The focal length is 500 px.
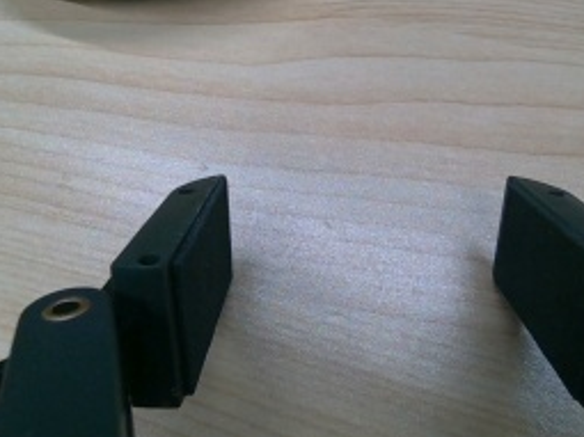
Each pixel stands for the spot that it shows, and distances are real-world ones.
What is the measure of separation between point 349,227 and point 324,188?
0.012m

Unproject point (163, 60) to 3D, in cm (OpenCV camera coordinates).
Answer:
(-3.5, -4.4, 13.7)

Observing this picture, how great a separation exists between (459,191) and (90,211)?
85 millimetres

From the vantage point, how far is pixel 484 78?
12.9cm

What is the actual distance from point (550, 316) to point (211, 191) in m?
0.060

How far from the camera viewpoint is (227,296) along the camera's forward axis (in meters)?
0.106

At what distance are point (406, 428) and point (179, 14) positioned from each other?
0.125m

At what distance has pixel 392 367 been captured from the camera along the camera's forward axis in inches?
3.81

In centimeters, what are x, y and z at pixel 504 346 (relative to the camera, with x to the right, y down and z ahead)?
(4.3, 2.6, 9.7)

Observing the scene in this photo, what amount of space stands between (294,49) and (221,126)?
3.2cm

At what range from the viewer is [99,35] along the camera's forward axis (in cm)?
14.3

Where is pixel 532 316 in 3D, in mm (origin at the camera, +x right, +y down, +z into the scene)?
(40, 16, 81)

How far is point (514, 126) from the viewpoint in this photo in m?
0.122

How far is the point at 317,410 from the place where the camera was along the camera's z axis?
0.308 feet

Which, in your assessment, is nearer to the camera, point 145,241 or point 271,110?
point 145,241

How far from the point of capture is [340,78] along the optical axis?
131 mm

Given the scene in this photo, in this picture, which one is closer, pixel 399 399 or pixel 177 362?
pixel 177 362

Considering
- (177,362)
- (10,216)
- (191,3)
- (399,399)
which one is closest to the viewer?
(177,362)

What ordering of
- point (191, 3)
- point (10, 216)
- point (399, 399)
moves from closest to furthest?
point (399, 399) → point (10, 216) → point (191, 3)

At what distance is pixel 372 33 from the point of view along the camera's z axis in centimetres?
13.9

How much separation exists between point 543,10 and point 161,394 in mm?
145

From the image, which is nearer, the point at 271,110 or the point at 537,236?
the point at 537,236

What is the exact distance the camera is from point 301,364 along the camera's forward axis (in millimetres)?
98
